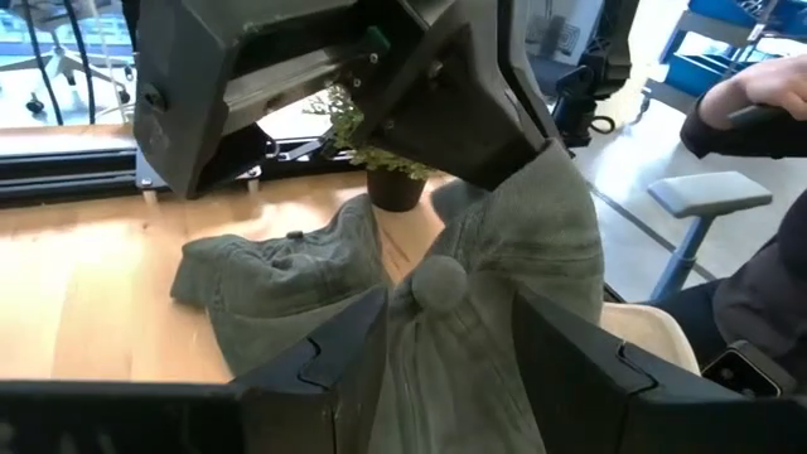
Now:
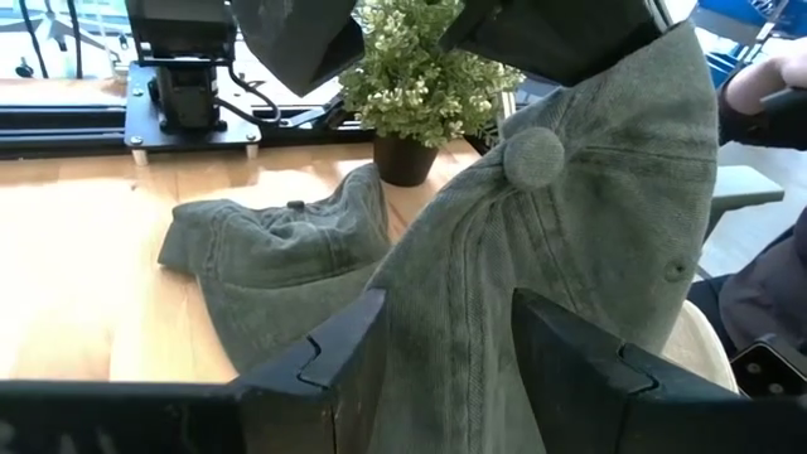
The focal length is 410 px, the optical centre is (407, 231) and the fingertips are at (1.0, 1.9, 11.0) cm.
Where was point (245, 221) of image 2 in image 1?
[248, 256]
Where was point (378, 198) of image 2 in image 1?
[371, 226]
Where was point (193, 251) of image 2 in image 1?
[202, 285]
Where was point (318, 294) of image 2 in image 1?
[316, 320]
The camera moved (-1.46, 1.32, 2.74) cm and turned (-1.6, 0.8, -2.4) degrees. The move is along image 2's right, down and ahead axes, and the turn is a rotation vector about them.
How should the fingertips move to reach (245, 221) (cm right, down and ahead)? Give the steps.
Match in image 1: (248, 256)
Lens distortion: small
Corrected for the turn = (248, 256) rotated by (1.6, -0.8, 2.4) degrees = (241, 238)
Shift in y = 238 - 221 = 17 px
Pixels from centre = 238 - 231 = 7 px
Depth = (focal length × move down - pixels from centre × move ahead) / shift = (410 × 1.32 - 7 × 2.74) / 17 = (541.2 - 19.18) / 17 = 522.02 / 17 = 30.7 cm
Right of the camera = (x - centre x) × depth / focal length = (245 - 407) × 30.7 / 410 = -12.1 cm
Down from the camera = (y - centre y) × depth / focal length = (221 - 231) × 30.7 / 410 = -0.7 cm
Offset = (right, down, depth) - fingertips = (-12.1, -0.7, 30.7) - (1.0, 1.9, 11.0) = (-13.1, -2.6, 19.7) cm
Would closing now pinch that exact spot? no
